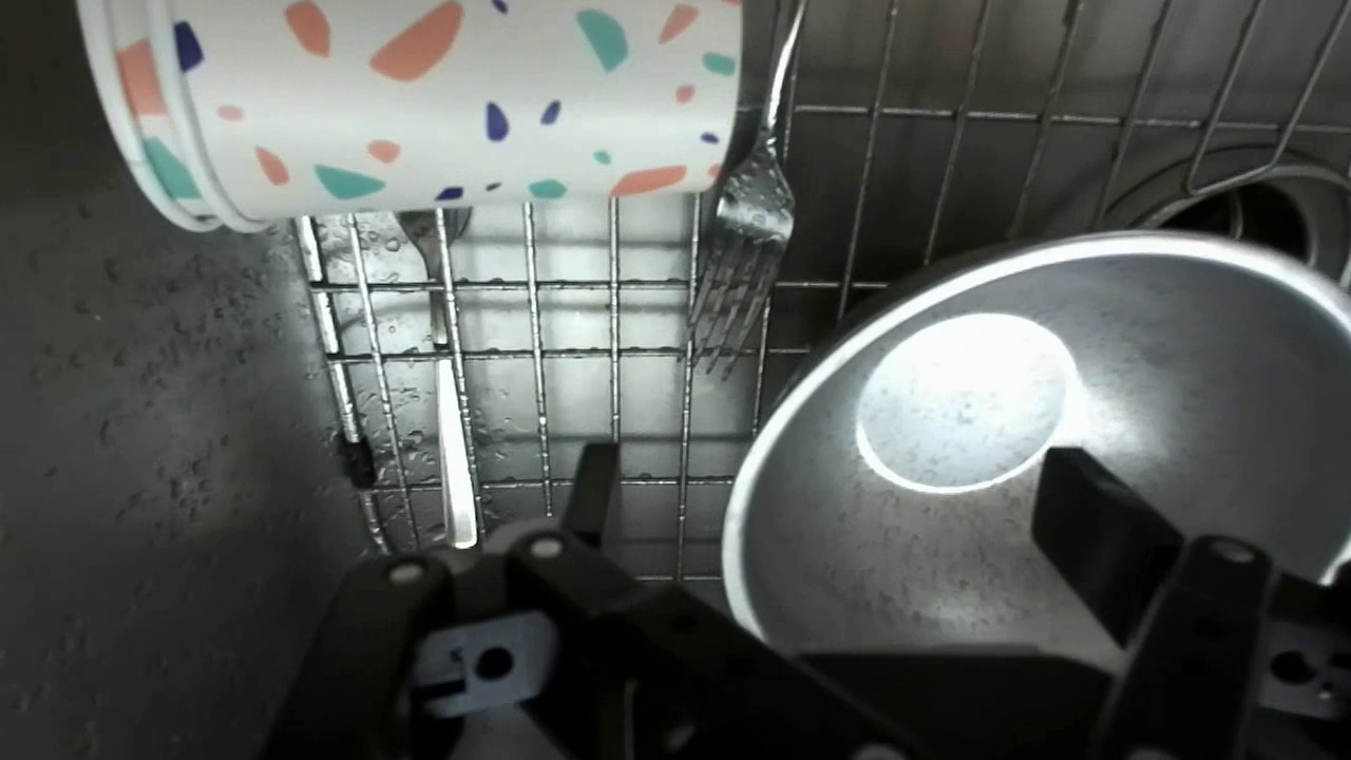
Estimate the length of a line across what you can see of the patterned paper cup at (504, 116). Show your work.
Physical size ≈ 12.2 cm
Edge pixels: (106, 116), (736, 116)
Size in the image = 736 - 106 = 630 px
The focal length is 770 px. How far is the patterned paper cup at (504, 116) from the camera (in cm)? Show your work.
Distance = focal length × physical size / size in the image = 770 × 12.2 / 630 = 14.9 cm
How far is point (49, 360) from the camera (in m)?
0.17
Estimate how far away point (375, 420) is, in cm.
29.7
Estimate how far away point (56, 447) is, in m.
0.17
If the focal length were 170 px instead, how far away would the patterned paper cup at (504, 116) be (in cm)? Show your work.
Distance = focal length × physical size / size in the image = 170 × 12.2 / 630 = 3.3 cm
